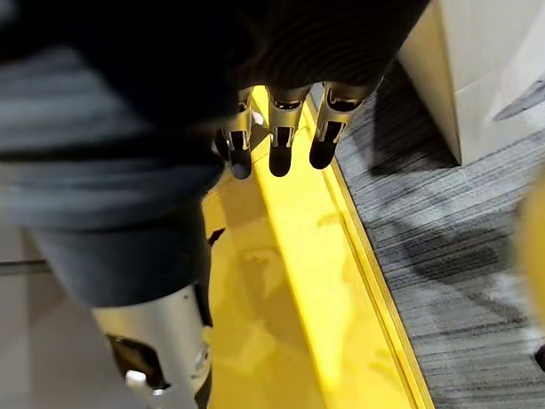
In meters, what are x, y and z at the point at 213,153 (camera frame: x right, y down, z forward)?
(-0.013, -0.011, 0.060)

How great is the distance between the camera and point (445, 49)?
227mm

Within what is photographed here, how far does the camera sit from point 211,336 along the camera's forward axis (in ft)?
1.66

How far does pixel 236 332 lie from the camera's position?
18.78 inches

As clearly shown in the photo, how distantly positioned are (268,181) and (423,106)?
0.36 m

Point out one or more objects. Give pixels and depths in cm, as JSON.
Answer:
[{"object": "floor", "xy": [449, 251], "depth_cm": 53.2}]

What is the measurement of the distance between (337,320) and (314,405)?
0.13 m

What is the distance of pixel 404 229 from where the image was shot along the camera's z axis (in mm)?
578

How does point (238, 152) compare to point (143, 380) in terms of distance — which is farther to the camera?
point (238, 152)

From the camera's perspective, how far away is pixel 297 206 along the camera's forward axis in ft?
1.54

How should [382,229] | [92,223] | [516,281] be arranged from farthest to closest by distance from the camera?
1. [382,229]
2. [516,281]
3. [92,223]

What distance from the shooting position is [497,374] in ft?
1.57

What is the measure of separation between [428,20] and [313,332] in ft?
1.35

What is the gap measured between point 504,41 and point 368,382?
425 mm

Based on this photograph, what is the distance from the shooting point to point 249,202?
48.9 centimetres

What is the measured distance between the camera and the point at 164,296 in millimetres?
59

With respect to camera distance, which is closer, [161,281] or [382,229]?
[161,281]

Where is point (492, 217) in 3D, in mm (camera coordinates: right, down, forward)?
(395, 24, 498)
